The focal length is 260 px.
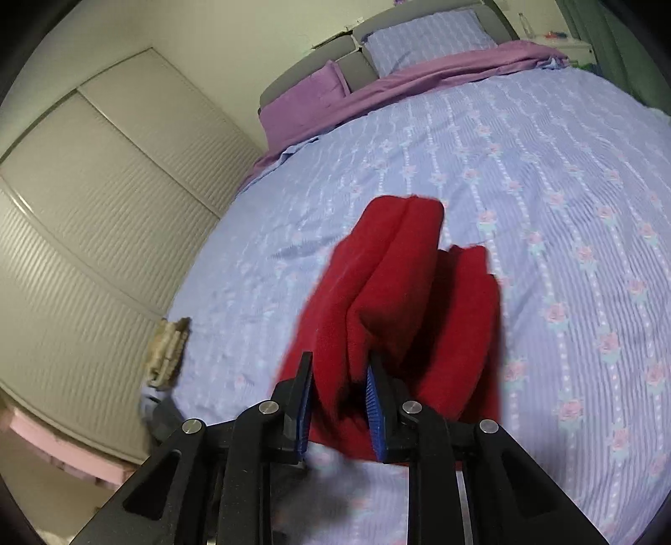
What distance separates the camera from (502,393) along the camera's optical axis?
178 mm

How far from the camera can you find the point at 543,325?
178 millimetres

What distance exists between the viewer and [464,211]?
28.9 cm

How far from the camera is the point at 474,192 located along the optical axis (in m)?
0.294

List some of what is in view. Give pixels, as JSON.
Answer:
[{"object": "garment", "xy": [399, 285]}]

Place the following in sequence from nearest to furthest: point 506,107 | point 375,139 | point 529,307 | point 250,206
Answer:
point 529,307 < point 506,107 < point 375,139 < point 250,206

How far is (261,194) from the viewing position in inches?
35.62

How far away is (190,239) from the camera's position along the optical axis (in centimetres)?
154.6

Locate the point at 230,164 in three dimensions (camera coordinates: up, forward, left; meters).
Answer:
(1.058, 1.861, 0.929)

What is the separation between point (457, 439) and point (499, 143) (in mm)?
429

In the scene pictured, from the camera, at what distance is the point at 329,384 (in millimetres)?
97

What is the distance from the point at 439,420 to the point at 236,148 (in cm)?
244.8

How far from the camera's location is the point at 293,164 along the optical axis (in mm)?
859

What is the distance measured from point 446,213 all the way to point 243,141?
7.693 feet

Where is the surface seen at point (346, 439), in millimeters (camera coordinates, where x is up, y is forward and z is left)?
(-62, 95, -3)

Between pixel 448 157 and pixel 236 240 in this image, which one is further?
pixel 236 240

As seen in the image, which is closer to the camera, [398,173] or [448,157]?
[448,157]
